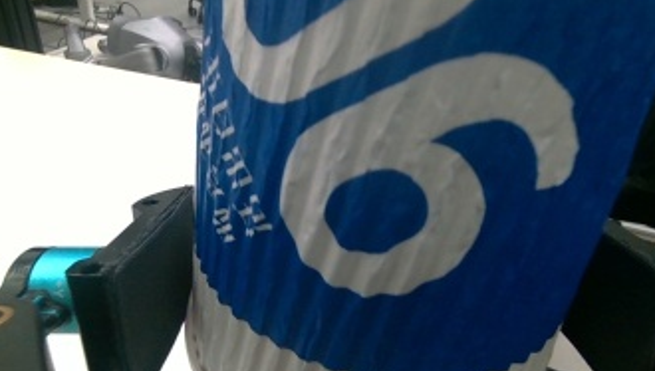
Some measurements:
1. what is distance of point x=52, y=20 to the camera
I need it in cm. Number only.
223.7
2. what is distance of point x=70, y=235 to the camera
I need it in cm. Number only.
27.7
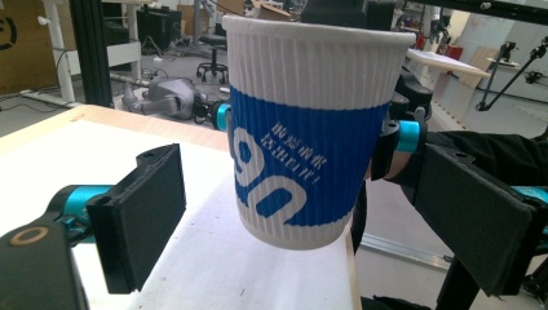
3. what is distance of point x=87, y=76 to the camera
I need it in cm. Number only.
114.6
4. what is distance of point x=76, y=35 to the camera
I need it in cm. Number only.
109.3
